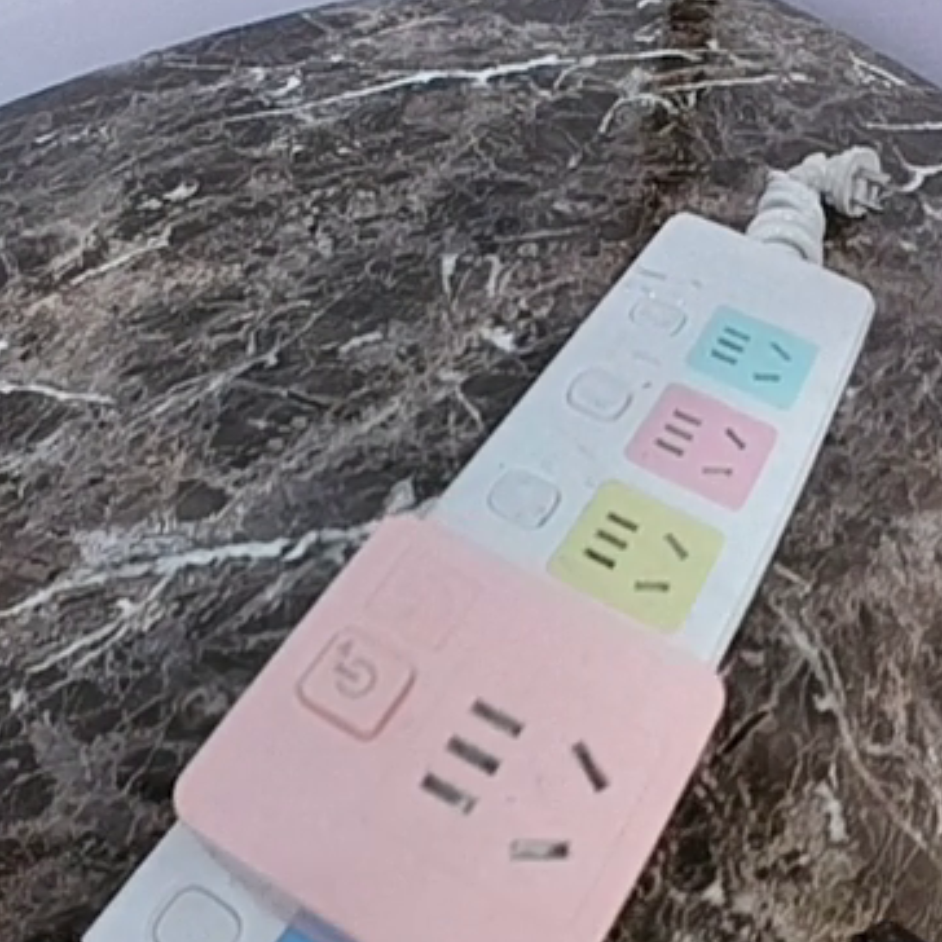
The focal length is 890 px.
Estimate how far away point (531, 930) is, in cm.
10.3
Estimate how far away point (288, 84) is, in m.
0.41
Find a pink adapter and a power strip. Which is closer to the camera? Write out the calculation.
Pink adapter: pixel (454, 767), depth ≈ 11.5 cm
Power strip: pixel (586, 449), depth ≈ 22.7 cm
Depths: 11.5 < 22.7
Closer to the camera: pink adapter
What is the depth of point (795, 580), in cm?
24.0
